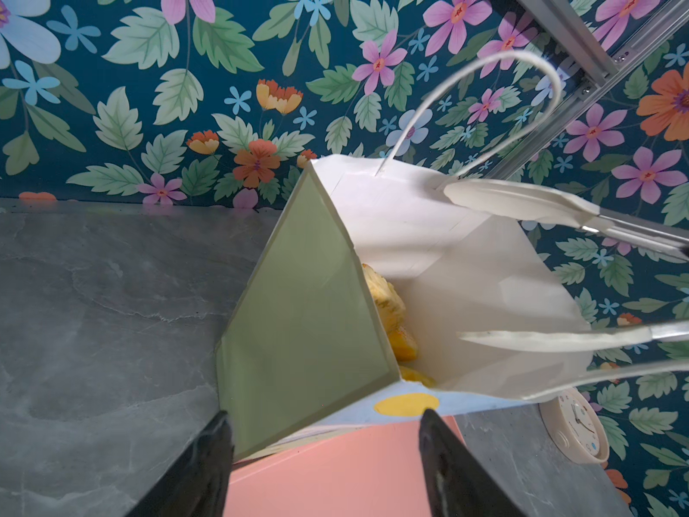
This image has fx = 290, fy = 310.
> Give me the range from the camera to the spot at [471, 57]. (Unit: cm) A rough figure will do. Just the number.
44
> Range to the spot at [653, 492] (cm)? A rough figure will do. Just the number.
58
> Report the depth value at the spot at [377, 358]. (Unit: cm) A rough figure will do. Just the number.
11
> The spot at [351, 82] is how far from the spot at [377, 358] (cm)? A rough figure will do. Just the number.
38
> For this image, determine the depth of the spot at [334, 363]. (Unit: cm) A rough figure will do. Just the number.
13
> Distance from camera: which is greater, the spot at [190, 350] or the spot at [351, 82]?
spot at [351, 82]
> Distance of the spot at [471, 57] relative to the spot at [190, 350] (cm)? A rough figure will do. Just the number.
54
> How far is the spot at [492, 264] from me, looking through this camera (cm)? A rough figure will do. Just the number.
28
